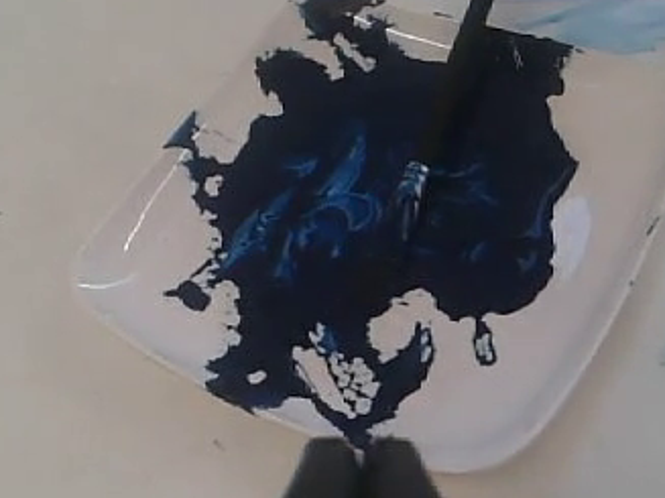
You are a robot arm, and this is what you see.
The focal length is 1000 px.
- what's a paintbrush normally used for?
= applying paint to a surface
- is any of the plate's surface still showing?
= yes, parts of it are still bare.
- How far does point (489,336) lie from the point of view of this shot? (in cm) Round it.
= 42
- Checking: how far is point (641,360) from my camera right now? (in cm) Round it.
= 41
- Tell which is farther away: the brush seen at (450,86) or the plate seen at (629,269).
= brush
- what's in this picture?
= a paintbrush rests in a pool of dark blue paint on a white plate, with the dark tips of a gripper at the bottom edge.
